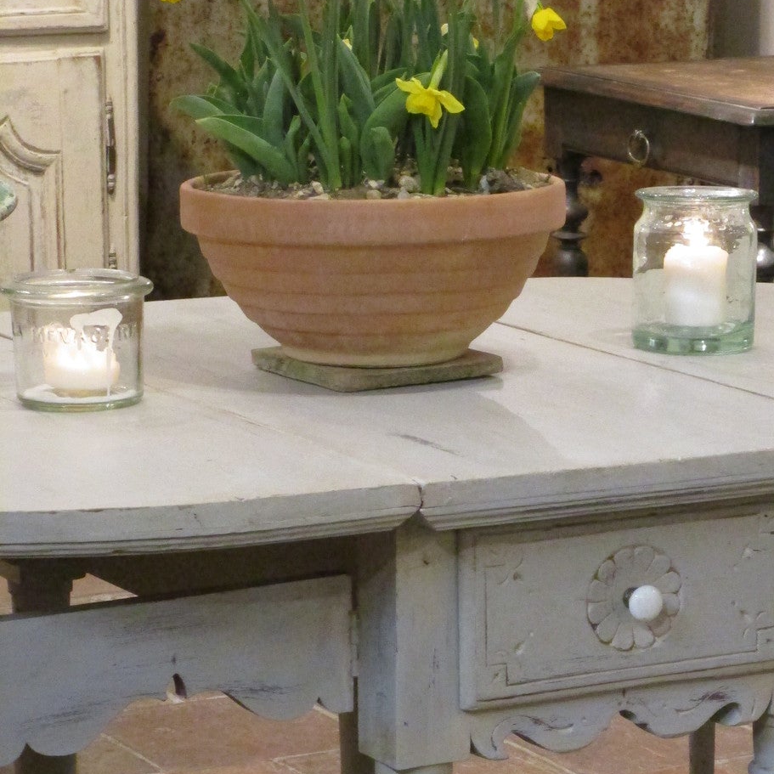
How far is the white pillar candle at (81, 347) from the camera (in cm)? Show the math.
Edge pixels: (81, 313), (81, 396)
True size: about 6.8 cm
Apparent size = 396 - 313 = 83 px
Focal length: about 4540 px
Distance = focal length * true size / apparent size = 4540 * 6.8 / 83 = 372.0 cm
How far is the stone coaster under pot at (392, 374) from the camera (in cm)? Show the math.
Edge pixels: (255, 365), (502, 368)
True size: about 21.8 cm
Apparent size = sqrt((502 - 255)^2 + (368 - 365)^2) = 247 px
Distance = focal length * true size / apparent size = 4540 * 21.8 / 247 = 400.7 cm
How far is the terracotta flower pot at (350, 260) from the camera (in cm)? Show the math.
Edge pixels: (182, 224), (562, 222)
True size: about 32.0 cm
Apparent size = sqrt((562 - 182)^2 + (224 - 222)^2) = 380 px
Distance = focal length * true size / apparent size = 4540 * 32.0 / 380 = 382.3 cm
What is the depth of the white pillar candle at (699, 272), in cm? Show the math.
Edge pixels: (697, 218), (690, 327)
True size: about 10.2 cm
Apparent size = sqrt((697 - 690)^2 + (327 - 218)^2) = 109 px
Distance = focal length * true size / apparent size = 4540 * 10.2 / 109 = 424.8 cm
